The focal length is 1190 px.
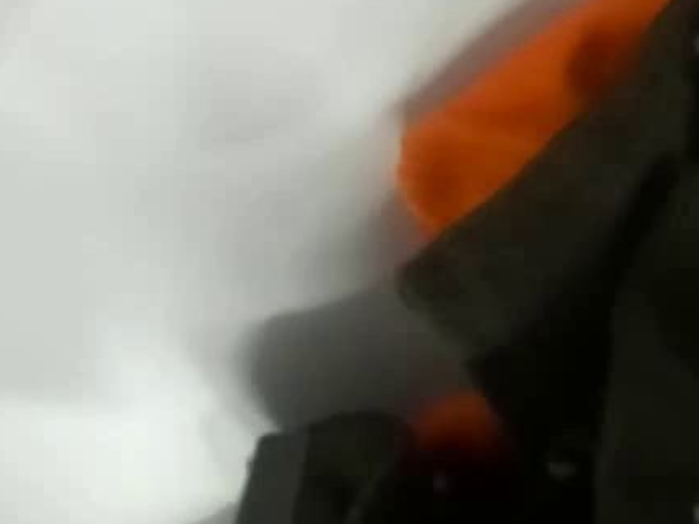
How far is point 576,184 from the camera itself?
0.159 metres

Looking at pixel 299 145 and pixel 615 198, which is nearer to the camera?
pixel 615 198

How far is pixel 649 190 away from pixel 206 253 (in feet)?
0.227

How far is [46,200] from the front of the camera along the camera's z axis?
17.7cm

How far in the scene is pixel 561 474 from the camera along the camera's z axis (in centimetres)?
16.6

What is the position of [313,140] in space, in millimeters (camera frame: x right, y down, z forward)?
(-5, -18, 182)

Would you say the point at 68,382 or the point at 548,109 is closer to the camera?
the point at 548,109

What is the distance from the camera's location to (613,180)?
0.521 feet

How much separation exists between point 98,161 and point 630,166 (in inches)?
3.01

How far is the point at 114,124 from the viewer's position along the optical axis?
6.87 inches

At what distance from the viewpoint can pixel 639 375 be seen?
150 millimetres

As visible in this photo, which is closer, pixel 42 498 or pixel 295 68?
pixel 295 68

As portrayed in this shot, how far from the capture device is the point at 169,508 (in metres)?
0.207

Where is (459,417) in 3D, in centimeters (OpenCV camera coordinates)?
(1.8, 2.5, 19.2)

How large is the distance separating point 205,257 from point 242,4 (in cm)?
4.0

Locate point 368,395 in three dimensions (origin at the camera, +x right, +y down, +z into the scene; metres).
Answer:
(0.003, 0.023, 0.205)

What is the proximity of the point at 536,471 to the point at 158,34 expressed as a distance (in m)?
0.082

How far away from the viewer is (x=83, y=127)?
17.4 cm

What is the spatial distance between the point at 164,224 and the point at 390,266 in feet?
0.122

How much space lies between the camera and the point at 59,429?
0.196 metres

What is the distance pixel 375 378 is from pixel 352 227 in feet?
0.095
